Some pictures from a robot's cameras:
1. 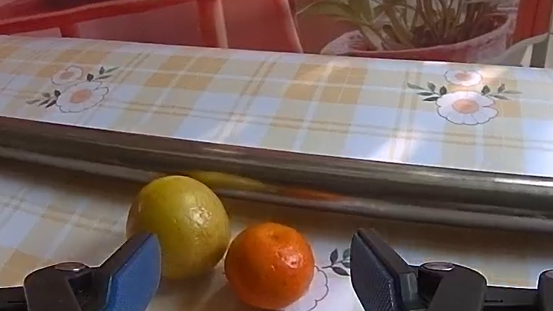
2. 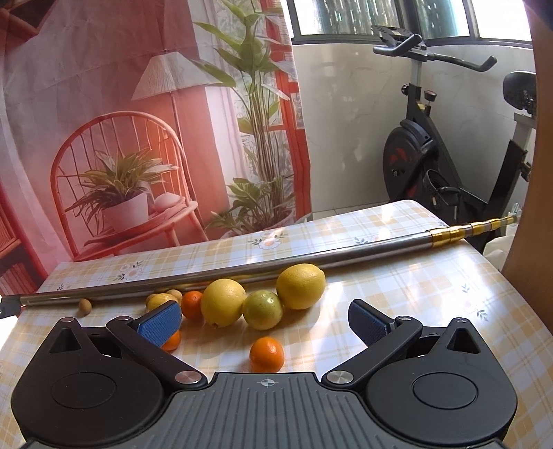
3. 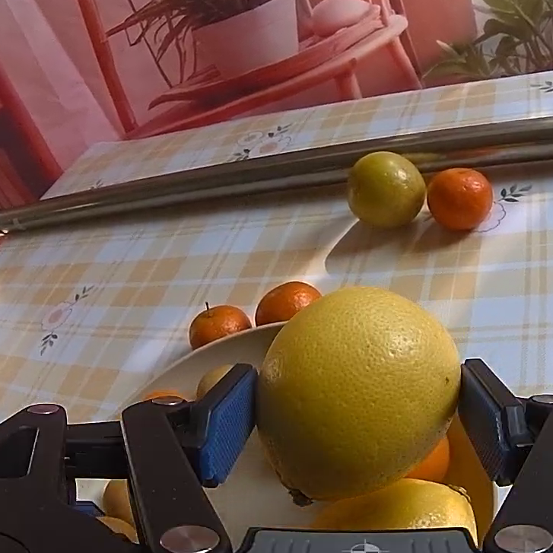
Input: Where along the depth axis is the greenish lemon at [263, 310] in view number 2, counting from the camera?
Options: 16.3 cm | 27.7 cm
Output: 27.7 cm
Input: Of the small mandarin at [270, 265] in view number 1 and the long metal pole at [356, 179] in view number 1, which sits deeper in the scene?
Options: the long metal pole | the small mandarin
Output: the long metal pole
